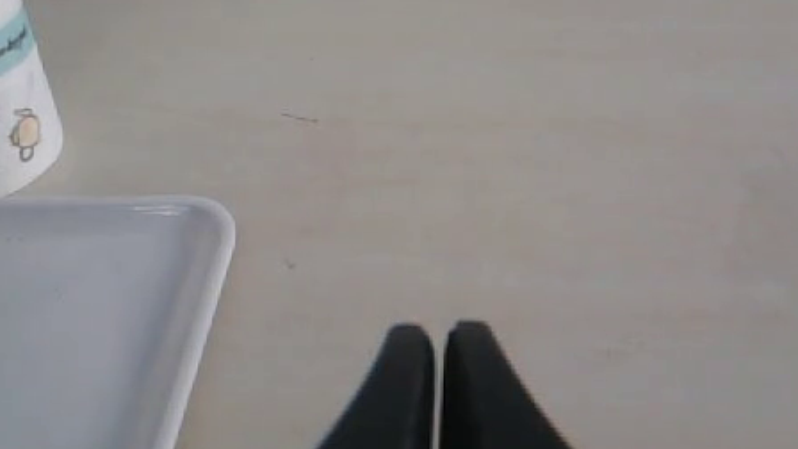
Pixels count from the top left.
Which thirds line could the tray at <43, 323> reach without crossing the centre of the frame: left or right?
left
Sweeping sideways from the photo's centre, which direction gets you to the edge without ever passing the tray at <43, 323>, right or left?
right
